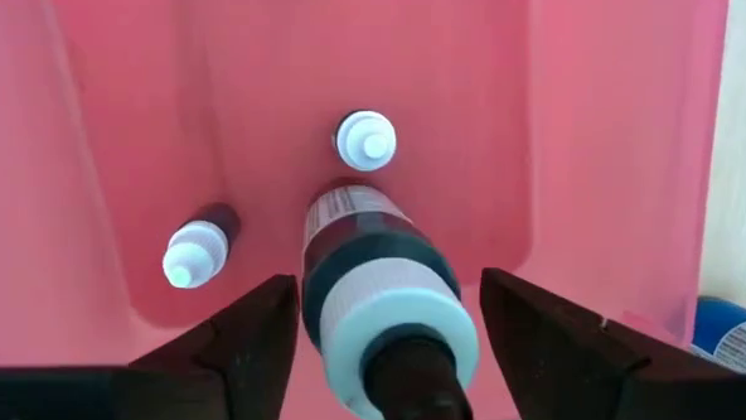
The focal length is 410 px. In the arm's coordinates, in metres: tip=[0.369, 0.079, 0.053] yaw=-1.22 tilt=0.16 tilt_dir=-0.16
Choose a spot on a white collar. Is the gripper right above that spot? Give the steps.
White collar: pixel (381, 288)
Going straight down, the gripper lands at: (391, 282)
Error right in the image ≈ -0.008 m
Error up in the image ≈ 0.011 m
Image right, in the arm's axes = (cos(yaw), sin(yaw)) = (cos(-1.22), sin(-1.22)) = (0.344, -0.939)
Image up, in the arm's axes = (-sin(yaw), cos(yaw)) = (0.939, 0.344)
Move = error right × image right + error up × image up = -0.008 × (0.344, -0.939) + 0.011 × (0.939, 0.344) = (0.008, 0.011) m
Target = tip + move = (0.369, 0.079) + (0.008, 0.011) = (0.377, 0.090) m
Length of the move = √(0.008² + 0.011²) = 0.014 m
Lined up (within 0.02 m)? 0.014 < 0.02, so yes
